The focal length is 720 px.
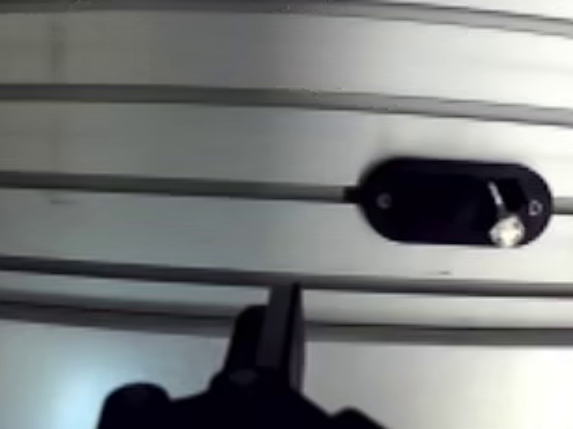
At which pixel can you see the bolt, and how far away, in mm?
(506, 232), 360 mm

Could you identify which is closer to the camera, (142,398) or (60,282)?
(142,398)

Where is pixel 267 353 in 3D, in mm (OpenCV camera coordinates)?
(-4, 26, 135)

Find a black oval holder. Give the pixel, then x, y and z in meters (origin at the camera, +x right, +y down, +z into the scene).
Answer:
(456, 200), at (0.089, -0.007, 0.368)

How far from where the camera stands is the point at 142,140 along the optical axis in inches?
15.08

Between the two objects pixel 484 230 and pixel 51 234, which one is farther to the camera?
pixel 51 234

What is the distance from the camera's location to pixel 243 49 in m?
0.370

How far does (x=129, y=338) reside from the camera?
1.296 ft

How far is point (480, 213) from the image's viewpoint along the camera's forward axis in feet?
1.207

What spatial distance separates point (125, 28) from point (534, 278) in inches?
10.49

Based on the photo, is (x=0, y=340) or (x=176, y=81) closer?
(x=176, y=81)

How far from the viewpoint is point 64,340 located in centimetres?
39.8

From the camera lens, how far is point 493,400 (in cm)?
39.8

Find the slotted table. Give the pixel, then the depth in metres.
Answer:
(219, 43), 0.370 metres

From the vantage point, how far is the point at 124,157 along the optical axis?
38.5 cm

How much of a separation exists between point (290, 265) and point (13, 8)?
0.705 ft

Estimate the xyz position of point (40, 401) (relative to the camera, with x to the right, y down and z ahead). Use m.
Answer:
(-0.151, 0.113, 0.408)

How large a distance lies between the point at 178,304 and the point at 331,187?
0.109 meters

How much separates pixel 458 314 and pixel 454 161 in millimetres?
89

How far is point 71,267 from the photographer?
0.407 m
